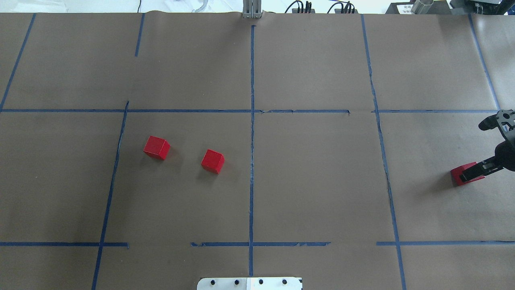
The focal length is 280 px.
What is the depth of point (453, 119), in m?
0.89
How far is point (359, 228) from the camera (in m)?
0.77
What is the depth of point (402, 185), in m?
0.82
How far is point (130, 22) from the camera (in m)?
1.02
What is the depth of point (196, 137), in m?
0.86
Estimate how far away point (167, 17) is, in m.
1.03
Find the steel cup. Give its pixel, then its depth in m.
(419, 7), 1.075 m
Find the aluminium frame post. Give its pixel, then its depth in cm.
(252, 9), 99.3 cm
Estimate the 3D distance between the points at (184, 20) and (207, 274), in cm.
85.5
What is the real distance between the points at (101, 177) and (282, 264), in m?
0.57
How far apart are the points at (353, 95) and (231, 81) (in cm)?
40.4
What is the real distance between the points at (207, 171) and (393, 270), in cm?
57.1
